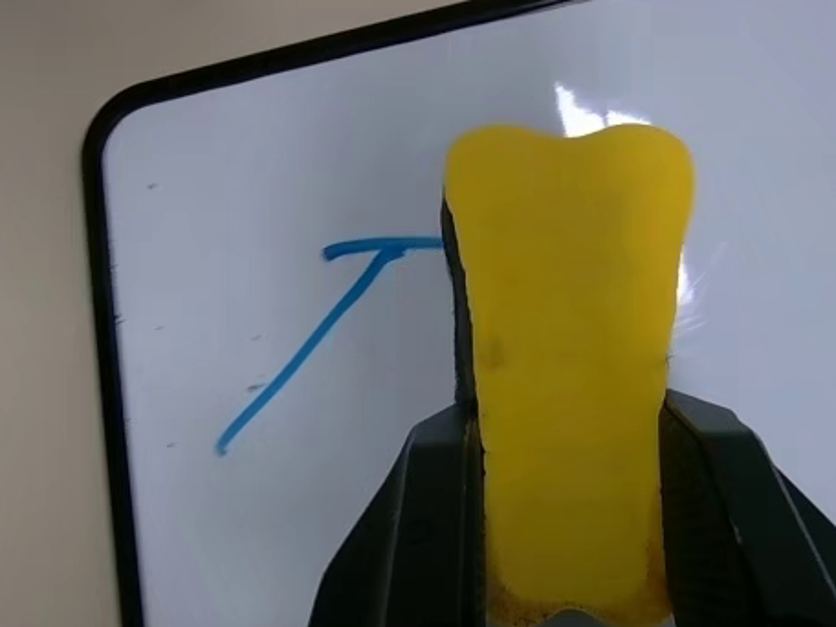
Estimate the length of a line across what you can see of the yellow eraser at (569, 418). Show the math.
Real size ~ 6.0 cm
Endpoints: (569, 138), (569, 609)
Apparent size = 609 - 138 = 471 px
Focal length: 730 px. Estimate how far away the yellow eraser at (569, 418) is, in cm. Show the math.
Depth = focal length * real size / apparent size = 730 * 6.0 / 471 = 9.3 cm
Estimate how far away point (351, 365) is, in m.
0.119
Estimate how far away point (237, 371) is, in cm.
12.1
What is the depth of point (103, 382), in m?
0.123
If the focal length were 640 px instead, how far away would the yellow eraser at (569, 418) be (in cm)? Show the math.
Depth = focal length * real size / apparent size = 640 * 6.0 / 471 = 8.2 cm
